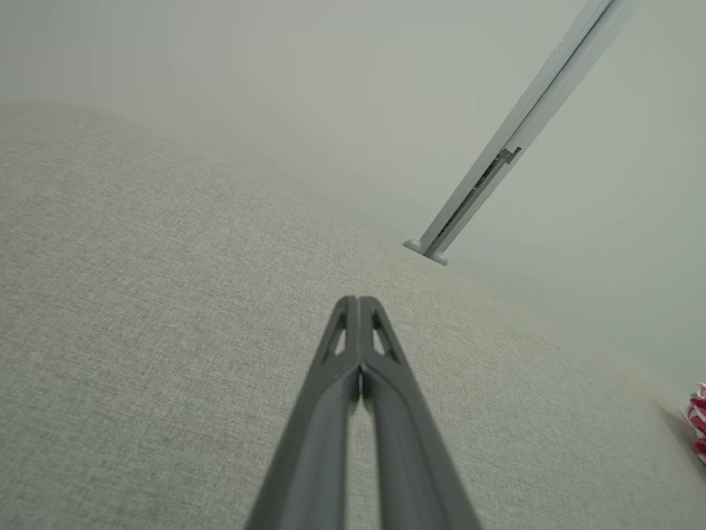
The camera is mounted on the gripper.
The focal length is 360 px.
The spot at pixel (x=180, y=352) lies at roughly 193 millimeters from the camera.
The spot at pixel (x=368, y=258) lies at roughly 368 millimeters from the camera.
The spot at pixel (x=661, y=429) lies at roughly 382 millimeters from the camera.
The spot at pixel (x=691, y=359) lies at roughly 921 millimeters from the camera.
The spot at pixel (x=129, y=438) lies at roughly 152 millimeters from the camera.
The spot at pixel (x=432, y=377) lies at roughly 264 millimeters from the camera.
